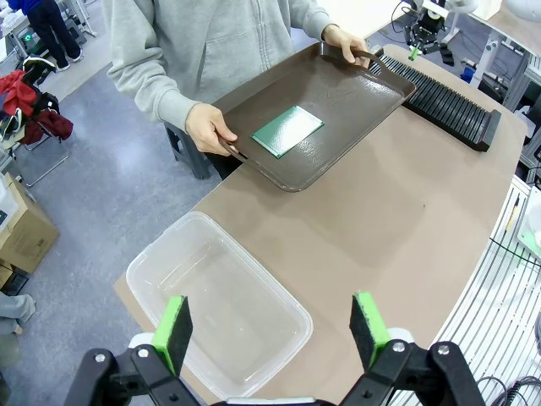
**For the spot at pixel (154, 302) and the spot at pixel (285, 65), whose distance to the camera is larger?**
spot at pixel (285, 65)

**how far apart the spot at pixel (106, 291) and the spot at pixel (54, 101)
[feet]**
5.0

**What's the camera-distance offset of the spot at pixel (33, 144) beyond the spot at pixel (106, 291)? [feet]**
2.2

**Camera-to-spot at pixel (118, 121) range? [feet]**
7.0

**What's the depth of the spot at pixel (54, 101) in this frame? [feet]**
6.0

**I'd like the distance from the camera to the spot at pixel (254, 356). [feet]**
1.7

